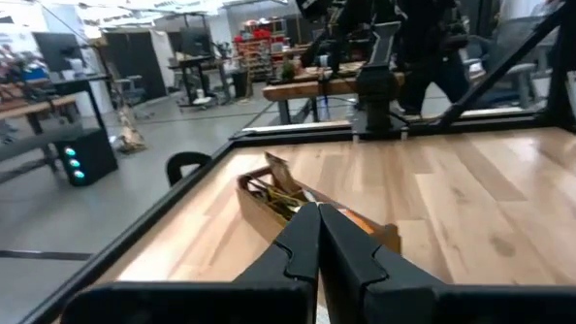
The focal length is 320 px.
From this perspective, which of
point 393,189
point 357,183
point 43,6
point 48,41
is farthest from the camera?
point 43,6

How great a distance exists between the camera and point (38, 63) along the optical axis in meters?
3.77

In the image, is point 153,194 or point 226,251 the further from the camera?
point 153,194

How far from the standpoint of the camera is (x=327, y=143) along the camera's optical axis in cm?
75.0

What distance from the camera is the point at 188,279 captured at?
0.36 meters

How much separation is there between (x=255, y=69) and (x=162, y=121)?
6.072ft

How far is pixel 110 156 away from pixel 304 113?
2505 mm

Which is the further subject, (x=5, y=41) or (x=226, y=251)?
(x=5, y=41)

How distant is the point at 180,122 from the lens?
532.4 centimetres

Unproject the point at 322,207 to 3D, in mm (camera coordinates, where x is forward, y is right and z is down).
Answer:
(103, 11, 15)

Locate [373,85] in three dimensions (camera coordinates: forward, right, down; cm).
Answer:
(69.1, 18.9, -16.8)

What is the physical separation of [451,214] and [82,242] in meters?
2.54

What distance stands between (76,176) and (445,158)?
371.5cm

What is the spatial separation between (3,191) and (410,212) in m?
4.31

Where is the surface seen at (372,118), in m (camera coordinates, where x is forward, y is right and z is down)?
(0.728, 0.197, -0.100)

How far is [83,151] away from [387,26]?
3425 mm

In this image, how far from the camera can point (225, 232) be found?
0.44 metres

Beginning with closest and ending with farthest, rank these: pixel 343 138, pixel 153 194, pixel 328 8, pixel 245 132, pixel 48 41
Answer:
1. pixel 328 8
2. pixel 343 138
3. pixel 245 132
4. pixel 153 194
5. pixel 48 41

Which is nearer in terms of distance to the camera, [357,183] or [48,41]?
[357,183]

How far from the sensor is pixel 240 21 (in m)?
5.42

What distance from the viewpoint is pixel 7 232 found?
2564mm

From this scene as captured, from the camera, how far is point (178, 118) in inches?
213.03

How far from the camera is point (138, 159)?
12.670ft
